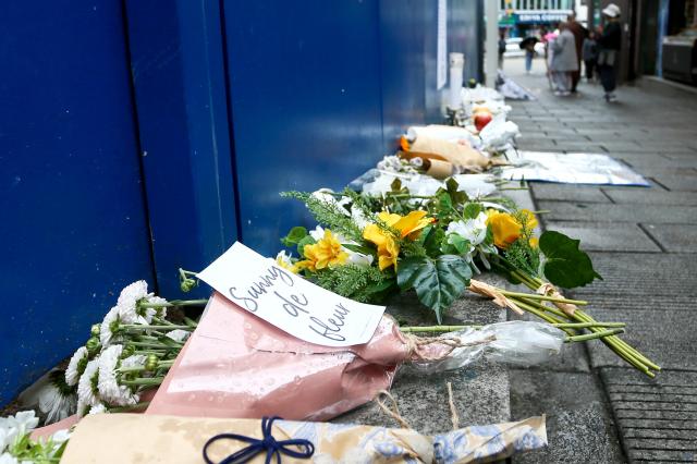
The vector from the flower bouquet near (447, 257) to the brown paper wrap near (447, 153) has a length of 1.089 m.
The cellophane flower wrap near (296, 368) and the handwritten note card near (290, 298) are 0.109 m apart.
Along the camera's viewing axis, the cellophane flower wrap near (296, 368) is 0.994 m out.
